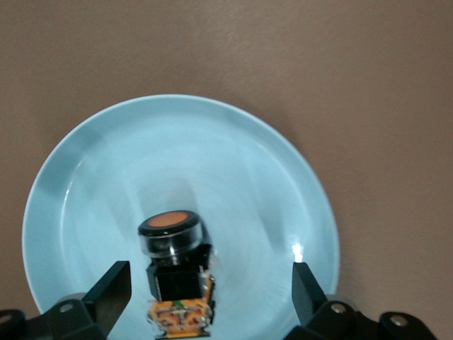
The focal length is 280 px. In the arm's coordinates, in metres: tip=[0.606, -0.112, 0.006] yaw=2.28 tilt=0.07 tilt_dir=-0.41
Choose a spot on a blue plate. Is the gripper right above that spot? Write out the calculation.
Blue plate: at (213, 156)
Spot straight below the gripper: (211, 276)
Gap right in the picture: about 0.002 m
Gap up in the picture: about 0.072 m
Picture right, in the arm's axes = (cos(yaw), sin(yaw)) = (cos(2.28), sin(2.28)) = (-0.651, 0.759)
Picture up, in the arm's axes = (-sin(yaw), cos(yaw)) = (-0.759, -0.651)
Move = gap right * picture right + gap up * picture up = 0.002 * (-0.651, 0.759) + 0.072 * (-0.759, -0.651) = (-0.056, -0.045) m
New position = tip + move = (0.606, -0.112) + (-0.056, -0.045) = (0.550, -0.157) m
Distance to move = sqrt((-0.056)^2 + (-0.045)^2) = 0.072 m
Lined up (within 0.02 m)? 0.072 >= 0.02, so no
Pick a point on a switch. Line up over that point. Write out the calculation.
Switch: at (178, 272)
Spot straight below the gripper: (211, 276)
Gap right in the picture: about -0.016 m
Gap up in the picture: about 0.010 m
Picture right, in the arm's axes = (cos(yaw), sin(yaw)) = (cos(2.28), sin(2.28)) = (-0.651, 0.759)
Picture up, in the arm's axes = (-sin(yaw), cos(yaw)) = (-0.759, -0.651)
Move = gap right * picture right + gap up * picture up = -0.016 * (-0.651, 0.759) + 0.010 * (-0.759, -0.651) = (0.003, -0.019) m
New position = tip + move = (0.606, -0.112) + (0.003, -0.019) = (0.609, -0.131) m
Distance to move = sqrt(0.003^2 + (-0.019)^2) = 0.019 m
Lined up to begin with (within 0.02 m)? 0.019 < 0.02, so yes
